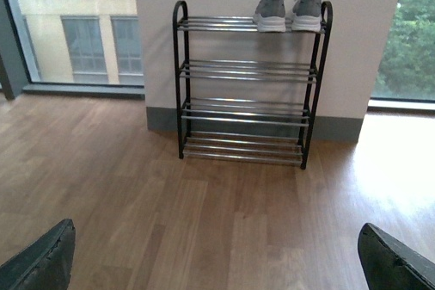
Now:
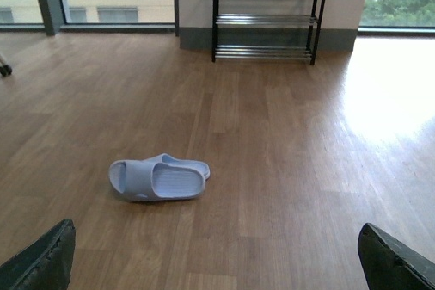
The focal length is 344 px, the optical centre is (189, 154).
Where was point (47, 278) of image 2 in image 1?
on the gripper
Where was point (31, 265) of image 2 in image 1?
on the gripper
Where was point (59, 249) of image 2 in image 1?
on the gripper
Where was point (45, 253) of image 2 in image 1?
on the gripper
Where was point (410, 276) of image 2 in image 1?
on the gripper
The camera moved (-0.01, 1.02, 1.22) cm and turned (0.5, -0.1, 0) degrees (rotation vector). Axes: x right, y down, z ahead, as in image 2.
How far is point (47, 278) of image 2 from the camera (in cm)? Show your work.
In image 1: it moves with the camera, so can't triangulate
Depth ≈ 8.1 cm
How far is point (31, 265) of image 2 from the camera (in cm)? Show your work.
In image 1: it moves with the camera, so can't triangulate
Depth ≈ 7.6 cm
